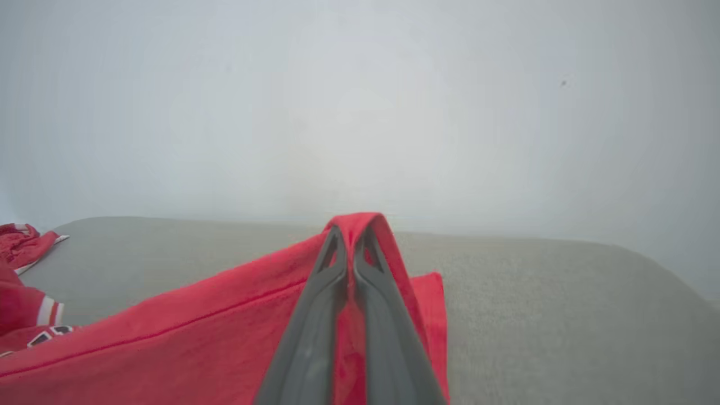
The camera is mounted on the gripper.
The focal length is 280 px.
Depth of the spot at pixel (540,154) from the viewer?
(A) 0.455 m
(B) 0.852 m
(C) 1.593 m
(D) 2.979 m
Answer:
A
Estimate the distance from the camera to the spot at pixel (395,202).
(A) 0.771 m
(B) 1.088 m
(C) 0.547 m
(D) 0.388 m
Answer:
C
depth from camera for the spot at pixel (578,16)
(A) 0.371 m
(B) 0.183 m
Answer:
A
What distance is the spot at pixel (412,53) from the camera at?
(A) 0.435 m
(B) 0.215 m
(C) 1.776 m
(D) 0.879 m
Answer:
A
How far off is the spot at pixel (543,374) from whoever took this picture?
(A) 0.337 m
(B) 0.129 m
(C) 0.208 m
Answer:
C
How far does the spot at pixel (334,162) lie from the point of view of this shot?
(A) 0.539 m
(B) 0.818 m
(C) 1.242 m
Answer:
A
